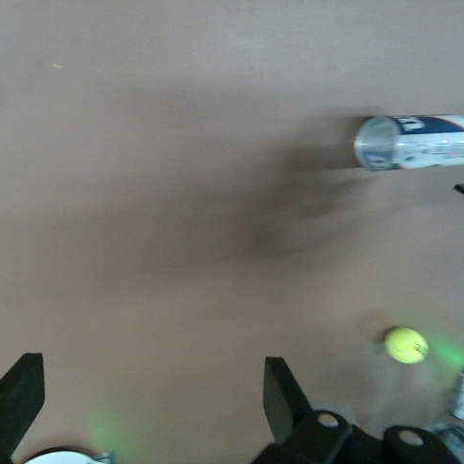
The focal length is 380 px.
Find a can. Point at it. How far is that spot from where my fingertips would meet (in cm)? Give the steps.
Where the fingertips would meet: pixel (154, 377), depth ≈ 16.4 cm
Can: pixel (391, 142), depth ≈ 49.1 cm
Ahead = object depth - fingertip depth = 49.1 - 16.4 = 32.7 cm
Right of the fingertips ≈ 29.2 cm
Down from the fingertips ≈ -18.6 cm
Straight-line distance = sqrt(ahead^2 + right^2 + down^2) = sqrt(32.7^2 + 29.2^2 + (-18.6)^2) = 47.6 cm
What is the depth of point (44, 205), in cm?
46.0
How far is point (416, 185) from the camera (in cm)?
62.0
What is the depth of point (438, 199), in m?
0.647
